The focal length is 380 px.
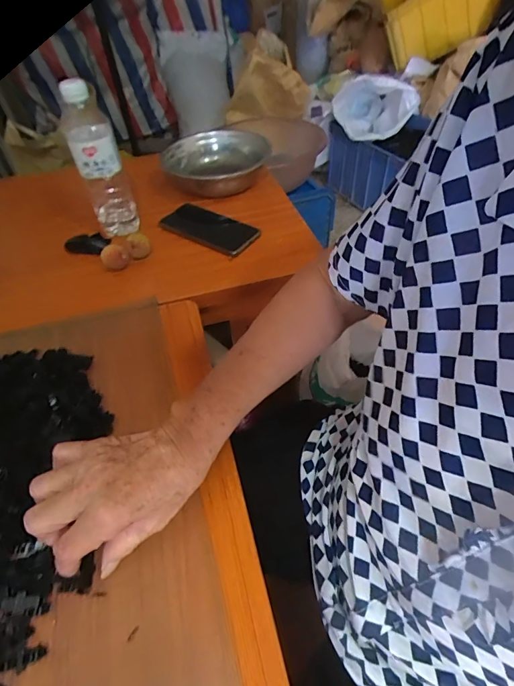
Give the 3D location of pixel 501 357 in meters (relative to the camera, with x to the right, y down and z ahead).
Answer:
(0.125, 0.007, 0.193)

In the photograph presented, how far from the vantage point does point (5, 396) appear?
373 mm

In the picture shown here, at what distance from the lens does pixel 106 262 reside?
1.773 ft

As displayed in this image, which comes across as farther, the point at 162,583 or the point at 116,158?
the point at 116,158

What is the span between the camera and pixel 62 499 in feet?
0.888

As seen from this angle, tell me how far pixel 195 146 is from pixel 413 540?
77.4 cm

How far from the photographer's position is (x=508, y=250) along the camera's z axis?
0.193 meters

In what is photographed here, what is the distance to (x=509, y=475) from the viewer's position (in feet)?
0.649

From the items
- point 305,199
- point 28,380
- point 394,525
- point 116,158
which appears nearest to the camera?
point 394,525

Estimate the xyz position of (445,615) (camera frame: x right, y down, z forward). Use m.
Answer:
(0.120, 0.173, 0.239)

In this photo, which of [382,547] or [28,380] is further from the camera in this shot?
[28,380]

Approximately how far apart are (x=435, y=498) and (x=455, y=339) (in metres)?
0.104

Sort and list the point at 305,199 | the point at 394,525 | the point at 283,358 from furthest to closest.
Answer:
the point at 305,199 → the point at 283,358 → the point at 394,525

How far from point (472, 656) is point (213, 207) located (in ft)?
2.144

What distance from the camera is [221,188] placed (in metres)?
0.679

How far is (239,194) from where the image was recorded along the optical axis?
0.700 metres

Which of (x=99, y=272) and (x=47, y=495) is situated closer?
(x=47, y=495)

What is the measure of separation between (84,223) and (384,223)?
543mm

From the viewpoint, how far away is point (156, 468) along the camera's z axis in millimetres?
280

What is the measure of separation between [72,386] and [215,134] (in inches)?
24.21

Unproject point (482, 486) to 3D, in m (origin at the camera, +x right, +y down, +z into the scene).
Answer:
(0.127, 0.081, 0.212)

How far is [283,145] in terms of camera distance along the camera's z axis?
3.959ft

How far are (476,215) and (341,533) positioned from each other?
27.6 cm
